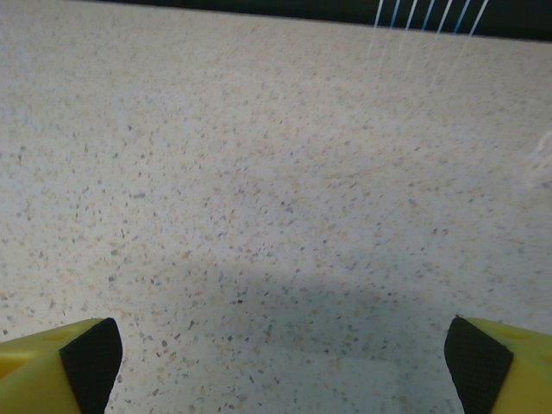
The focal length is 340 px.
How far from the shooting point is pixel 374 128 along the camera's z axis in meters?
0.279

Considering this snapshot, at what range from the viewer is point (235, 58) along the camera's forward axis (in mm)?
340

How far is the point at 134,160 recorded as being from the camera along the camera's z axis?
0.248 metres

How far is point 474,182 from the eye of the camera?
9.65 inches

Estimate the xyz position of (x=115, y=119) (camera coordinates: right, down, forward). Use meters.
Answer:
(-0.134, -0.075, 0.277)

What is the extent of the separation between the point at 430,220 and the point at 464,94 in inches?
6.48

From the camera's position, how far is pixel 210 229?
0.213 metres

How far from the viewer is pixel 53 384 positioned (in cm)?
6.9

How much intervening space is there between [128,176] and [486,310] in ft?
0.794

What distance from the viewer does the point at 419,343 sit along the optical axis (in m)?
0.174

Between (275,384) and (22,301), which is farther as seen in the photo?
(22,301)

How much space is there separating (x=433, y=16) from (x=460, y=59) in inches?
2.83

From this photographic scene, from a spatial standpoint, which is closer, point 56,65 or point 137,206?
point 137,206

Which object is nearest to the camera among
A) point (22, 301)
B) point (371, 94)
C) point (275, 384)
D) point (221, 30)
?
point (275, 384)

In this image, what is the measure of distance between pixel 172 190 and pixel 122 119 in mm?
94

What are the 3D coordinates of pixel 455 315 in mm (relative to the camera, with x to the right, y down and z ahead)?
(98, 58, 184)

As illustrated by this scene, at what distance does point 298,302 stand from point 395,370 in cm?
5.8

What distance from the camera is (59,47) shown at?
1.137ft

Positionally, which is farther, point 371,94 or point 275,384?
point 371,94

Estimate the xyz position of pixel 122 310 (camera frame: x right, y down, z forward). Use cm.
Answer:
(-8.3, 5.4, 18.0)

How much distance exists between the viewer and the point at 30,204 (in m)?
0.221

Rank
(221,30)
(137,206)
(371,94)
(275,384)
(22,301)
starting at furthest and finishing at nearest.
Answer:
(221,30) > (371,94) > (137,206) > (22,301) > (275,384)

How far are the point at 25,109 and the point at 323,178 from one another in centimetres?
25.7
